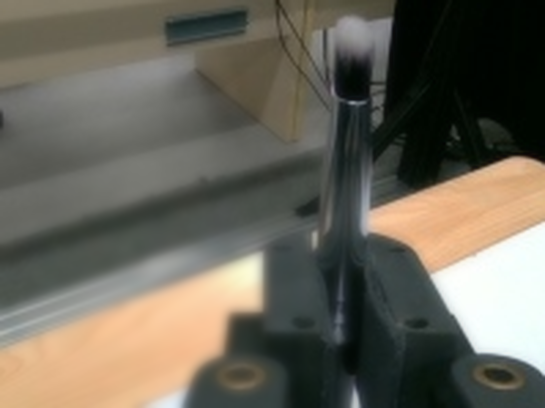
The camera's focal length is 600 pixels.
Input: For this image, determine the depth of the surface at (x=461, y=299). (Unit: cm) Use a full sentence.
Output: The depth of the surface at (x=461, y=299) is 40 centimetres.
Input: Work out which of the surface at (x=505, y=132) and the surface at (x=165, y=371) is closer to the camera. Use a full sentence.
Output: When the surface at (x=505, y=132) and the surface at (x=165, y=371) are compared by distance to the camera, the closer is the surface at (x=165, y=371).
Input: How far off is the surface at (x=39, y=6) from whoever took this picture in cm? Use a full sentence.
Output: Seen from the camera, the surface at (x=39, y=6) lies at a depth of 119 centimetres.
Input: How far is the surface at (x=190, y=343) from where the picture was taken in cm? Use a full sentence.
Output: The distance between the camera and the surface at (x=190, y=343) comes out to 37 centimetres.
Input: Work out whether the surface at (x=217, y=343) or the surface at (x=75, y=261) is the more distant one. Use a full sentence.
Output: As for the surface at (x=217, y=343) and the surface at (x=75, y=261), the farther away is the surface at (x=75, y=261).
